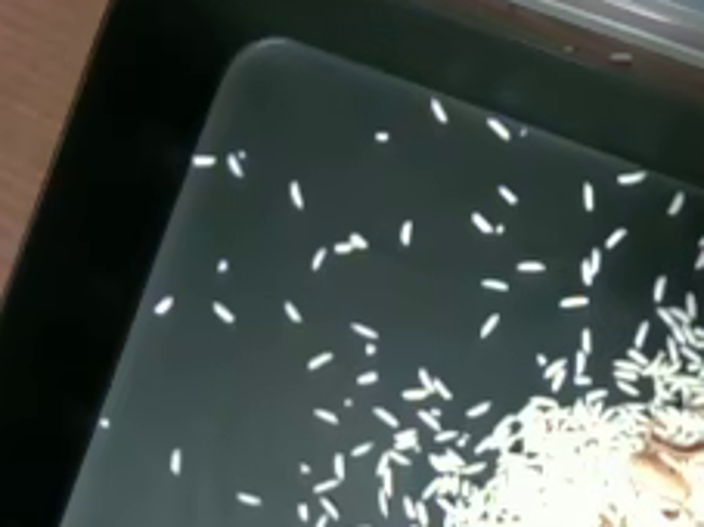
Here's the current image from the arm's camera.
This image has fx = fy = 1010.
As the crow flies, the black tray at <26, 438> to the spot at <615, 243> is 150 mm.
In the real scene, the spot at <224, 283> and the spot at <482, 395> are separated by 72 mm, point to point.
Taking depth into account, the spot at <330, 125> and the spot at <696, 491> are 131 mm apart.
Measured point to point, the spot at <224, 373> and the spot at <655, 252> are 114 mm apart.
The depth of the black tray at <26, 438> is 262 mm.
In camera coordinates, the spot at <655, 252> has a depth of 245 mm.
The range from the camera to the spot at <224, 373> is 271 mm.
The camera is separated from the spot at <615, 243> by 248 mm.
